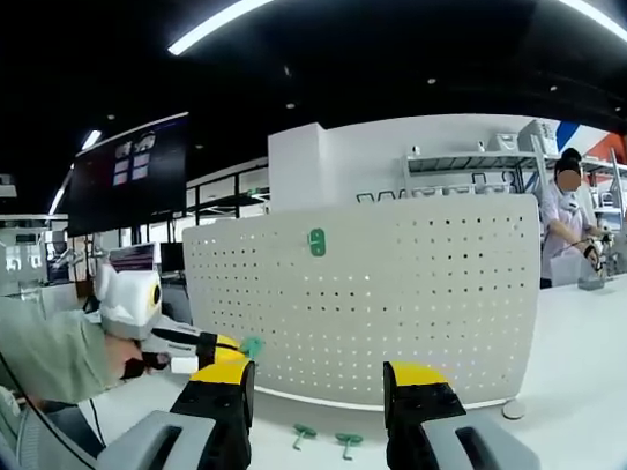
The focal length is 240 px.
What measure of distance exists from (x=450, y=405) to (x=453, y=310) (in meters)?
0.31

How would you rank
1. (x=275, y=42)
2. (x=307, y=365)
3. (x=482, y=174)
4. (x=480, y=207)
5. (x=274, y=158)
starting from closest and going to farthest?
(x=480, y=207)
(x=307, y=365)
(x=275, y=42)
(x=482, y=174)
(x=274, y=158)

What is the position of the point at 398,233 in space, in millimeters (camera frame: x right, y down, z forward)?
(127, -3, 350)

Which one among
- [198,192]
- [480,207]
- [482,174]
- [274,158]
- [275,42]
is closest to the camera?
[480,207]

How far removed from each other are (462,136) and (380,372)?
299.0cm

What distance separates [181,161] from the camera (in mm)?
637

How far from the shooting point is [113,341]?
17.6 cm

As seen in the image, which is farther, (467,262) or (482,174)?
(482,174)

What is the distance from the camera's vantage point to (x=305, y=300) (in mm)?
406

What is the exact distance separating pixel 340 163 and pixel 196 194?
308.4cm

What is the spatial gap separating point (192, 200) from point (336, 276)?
4.98 meters

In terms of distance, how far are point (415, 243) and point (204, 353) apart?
316mm

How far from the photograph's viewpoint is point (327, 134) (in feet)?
10.00

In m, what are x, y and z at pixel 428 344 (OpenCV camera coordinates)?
(0.184, 0.172, 0.329)

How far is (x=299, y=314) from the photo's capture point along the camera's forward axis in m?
0.41

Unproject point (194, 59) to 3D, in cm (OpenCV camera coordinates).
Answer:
(-115.2, -174.3, 172.5)

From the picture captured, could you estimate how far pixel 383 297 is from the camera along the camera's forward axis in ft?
1.18

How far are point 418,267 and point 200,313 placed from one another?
0.47 m

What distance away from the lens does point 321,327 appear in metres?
0.40

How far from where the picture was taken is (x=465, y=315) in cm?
30.9

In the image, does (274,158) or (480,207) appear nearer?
(480,207)

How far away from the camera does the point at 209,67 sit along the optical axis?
1899 mm
